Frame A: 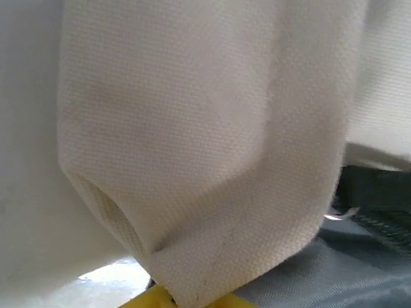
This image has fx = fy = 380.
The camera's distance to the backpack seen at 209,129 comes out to 7.7 centimetres.
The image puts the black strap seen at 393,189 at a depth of 9.9 centimetres.
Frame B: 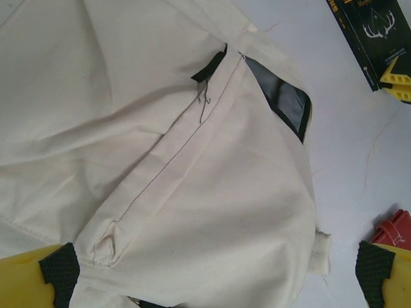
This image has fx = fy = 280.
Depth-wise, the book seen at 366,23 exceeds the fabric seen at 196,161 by 18.8 centimetres.
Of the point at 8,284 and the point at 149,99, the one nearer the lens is the point at 8,284.
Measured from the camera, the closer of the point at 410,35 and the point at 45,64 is the point at 45,64.
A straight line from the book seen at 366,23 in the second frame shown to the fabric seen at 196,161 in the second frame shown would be 40.5 centimetres long.
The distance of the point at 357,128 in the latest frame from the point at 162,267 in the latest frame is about 36.3 centimetres.
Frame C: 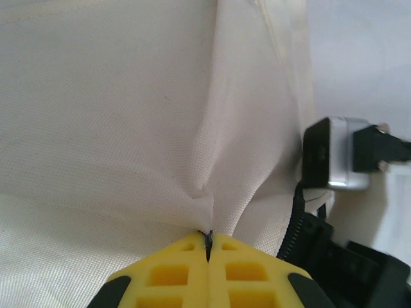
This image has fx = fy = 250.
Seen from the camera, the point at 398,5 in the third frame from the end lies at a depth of 8.3 centimetres.
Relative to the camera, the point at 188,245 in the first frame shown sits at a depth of 8.0 centimetres.
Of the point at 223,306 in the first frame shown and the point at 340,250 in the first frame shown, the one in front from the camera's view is the point at 223,306 in the first frame shown.
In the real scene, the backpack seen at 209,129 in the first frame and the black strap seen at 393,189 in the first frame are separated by 5.3 centimetres, point to point.
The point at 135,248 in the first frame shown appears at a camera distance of 8.3 centimetres.
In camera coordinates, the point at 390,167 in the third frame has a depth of 12.2 centimetres.
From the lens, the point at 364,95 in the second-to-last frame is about 45.4 centimetres away.
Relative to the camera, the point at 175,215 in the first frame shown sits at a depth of 8.0 centimetres.
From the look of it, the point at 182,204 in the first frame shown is 8.0 centimetres from the camera.
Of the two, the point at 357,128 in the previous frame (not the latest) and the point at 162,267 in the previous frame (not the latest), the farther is the point at 357,128 in the previous frame (not the latest).
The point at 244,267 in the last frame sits 7.2 centimetres from the camera.
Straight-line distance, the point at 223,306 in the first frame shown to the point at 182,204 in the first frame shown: 2.3 centimetres.
